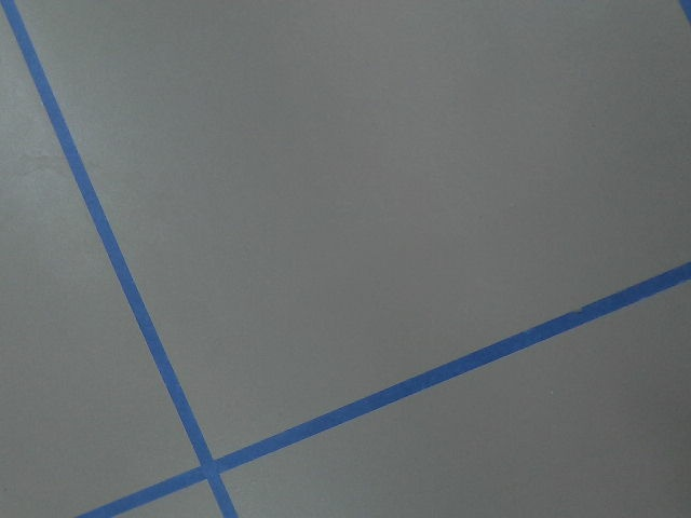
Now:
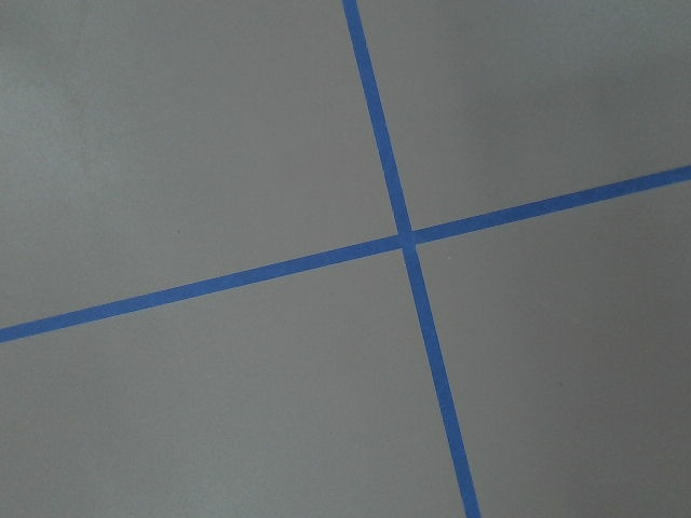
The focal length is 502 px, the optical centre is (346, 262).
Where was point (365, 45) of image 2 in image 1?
[132, 282]
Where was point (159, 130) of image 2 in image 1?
out of view
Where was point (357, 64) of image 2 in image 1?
[129, 302]
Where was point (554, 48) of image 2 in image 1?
[315, 251]
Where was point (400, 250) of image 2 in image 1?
[205, 482]
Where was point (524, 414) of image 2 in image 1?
out of view
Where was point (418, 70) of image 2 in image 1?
[187, 298]
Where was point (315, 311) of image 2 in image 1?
out of view
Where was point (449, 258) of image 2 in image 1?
[255, 482]
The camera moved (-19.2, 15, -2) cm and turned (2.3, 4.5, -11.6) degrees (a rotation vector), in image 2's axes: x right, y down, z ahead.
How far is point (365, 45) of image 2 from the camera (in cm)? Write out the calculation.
Match in image 1: (132, 282)
Lens distortion: small
Corrected for the turn = (132, 282) rotated by (-2.3, -4.5, 11.6) degrees = (82, 254)
Parallax in x = 82 − 365 = -283 px
Pixels from centre = 82 − 346 = -264 px
Depth = (focal length × move right − pixels from centre × move ahead) ÷ parallax = (502 × (-19.2) − (-264) × (-2)) ÷ (-283) = (-9638.4 − 528) ÷ (-283) = -10166.4 ÷ (-283) = 35.9 cm
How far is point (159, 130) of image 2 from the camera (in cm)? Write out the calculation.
Match in image 1: out of view, so can't triangulate
Depth by eye ≈ 36.7 cm
